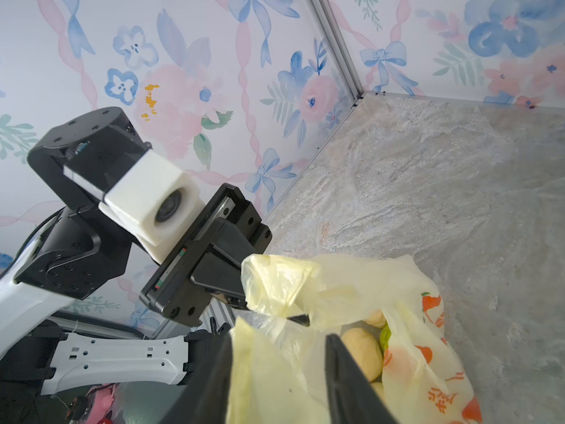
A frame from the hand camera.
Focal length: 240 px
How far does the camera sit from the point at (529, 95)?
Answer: ~44.7 centimeters
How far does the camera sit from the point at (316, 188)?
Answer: ~66.3 centimeters
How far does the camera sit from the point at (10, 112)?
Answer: ~40.8 centimeters
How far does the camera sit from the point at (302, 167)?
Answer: ~80.8 centimeters
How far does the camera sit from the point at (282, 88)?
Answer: ~66.2 centimeters
